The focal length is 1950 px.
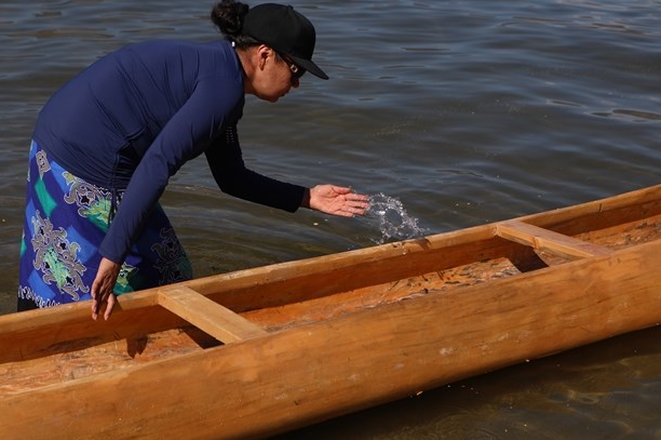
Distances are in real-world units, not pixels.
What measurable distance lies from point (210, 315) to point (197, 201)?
4.77 m

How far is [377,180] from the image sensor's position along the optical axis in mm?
12884

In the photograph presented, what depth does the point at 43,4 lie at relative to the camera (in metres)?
19.1

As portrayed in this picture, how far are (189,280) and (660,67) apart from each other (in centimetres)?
980

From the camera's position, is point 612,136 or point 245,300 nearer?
point 245,300

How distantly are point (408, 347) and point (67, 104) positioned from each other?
1655 mm

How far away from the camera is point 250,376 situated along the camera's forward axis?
6.96m

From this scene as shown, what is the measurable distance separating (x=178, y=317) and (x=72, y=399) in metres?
1.79

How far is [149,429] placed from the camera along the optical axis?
666 centimetres

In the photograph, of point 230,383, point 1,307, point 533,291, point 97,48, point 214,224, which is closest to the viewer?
point 230,383

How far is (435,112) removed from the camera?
14927mm

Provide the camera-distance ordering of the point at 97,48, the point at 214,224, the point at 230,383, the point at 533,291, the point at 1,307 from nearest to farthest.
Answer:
the point at 230,383
the point at 533,291
the point at 1,307
the point at 214,224
the point at 97,48

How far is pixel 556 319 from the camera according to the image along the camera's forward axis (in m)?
8.43

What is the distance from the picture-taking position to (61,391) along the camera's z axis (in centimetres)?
628

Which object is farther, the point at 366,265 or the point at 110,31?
the point at 110,31

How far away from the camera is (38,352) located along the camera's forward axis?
24.8 ft

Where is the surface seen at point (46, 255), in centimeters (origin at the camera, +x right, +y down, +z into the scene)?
(-108, 14, 746)

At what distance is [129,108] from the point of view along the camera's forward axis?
23.3ft

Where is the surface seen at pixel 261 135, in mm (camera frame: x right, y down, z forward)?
(-494, -606, 14042)

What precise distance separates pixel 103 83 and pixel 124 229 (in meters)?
0.70

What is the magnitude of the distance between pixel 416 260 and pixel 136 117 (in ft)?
8.09

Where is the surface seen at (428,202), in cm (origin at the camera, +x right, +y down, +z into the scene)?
(61, -11, 1228)

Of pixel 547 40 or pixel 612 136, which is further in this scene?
pixel 547 40
